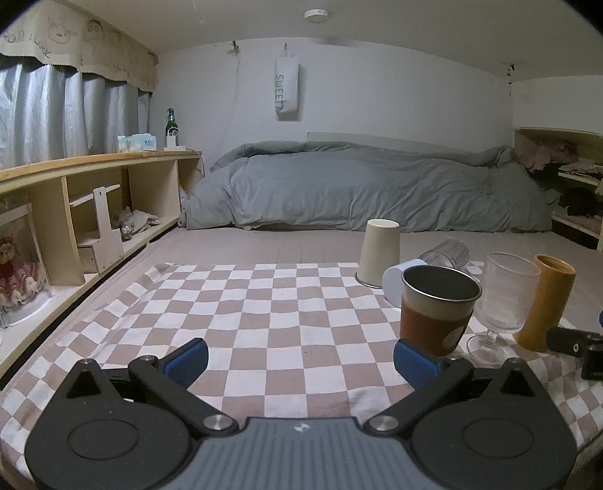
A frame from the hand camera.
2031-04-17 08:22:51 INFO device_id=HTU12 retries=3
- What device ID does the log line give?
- HTU12
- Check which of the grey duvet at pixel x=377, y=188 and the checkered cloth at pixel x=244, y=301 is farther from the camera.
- The grey duvet
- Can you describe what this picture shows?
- A black gripper with blue pads faces a checkered cloth with several cups and glasses on it, in a room with a grey duvet at the back and wooden shelves along the sides.
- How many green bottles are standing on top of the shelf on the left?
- There is one green bottle.
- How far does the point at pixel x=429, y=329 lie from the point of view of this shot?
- About 235mm
